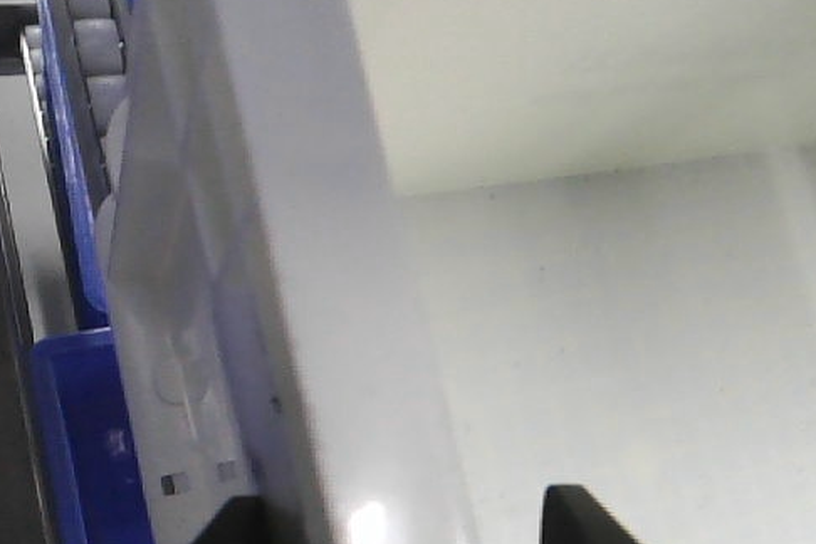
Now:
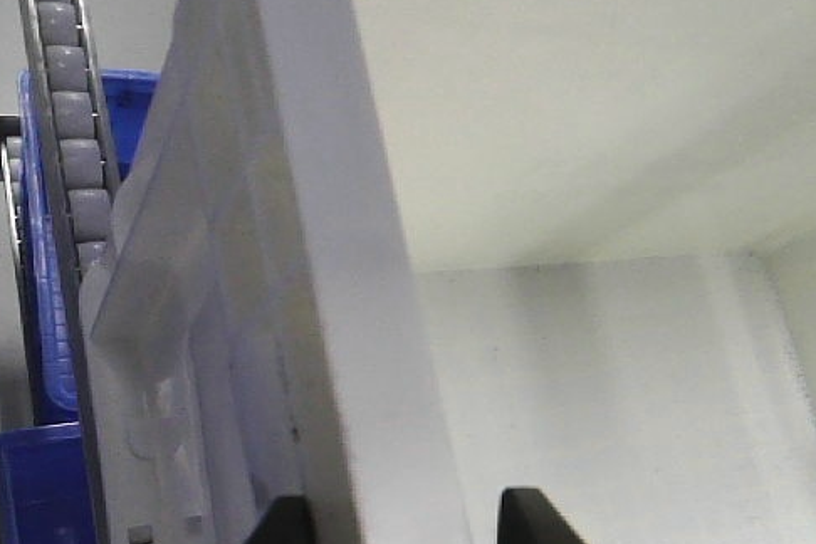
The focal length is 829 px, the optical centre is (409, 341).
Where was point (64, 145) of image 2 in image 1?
[79, 26]
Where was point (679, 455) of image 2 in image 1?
[754, 359]
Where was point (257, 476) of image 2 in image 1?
moved
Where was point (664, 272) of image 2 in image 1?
[742, 158]
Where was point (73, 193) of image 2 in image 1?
[92, 81]
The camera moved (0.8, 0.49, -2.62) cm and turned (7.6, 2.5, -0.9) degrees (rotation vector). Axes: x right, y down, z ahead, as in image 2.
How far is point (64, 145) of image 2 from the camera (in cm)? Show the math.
Match in image 1: (79, 26)
Lens distortion: small
Corrected for the turn = (79, 26) rotated by (-7.6, -2.5, 0.9) degrees = (55, 137)
Disparity in x = 55 - 64 = -9 px, too small to triangulate
Depth ≈ 50.3 cm
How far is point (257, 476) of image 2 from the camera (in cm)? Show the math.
Match in image 1: it moved, so can't triangulate
Depth ≈ 14.2 cm
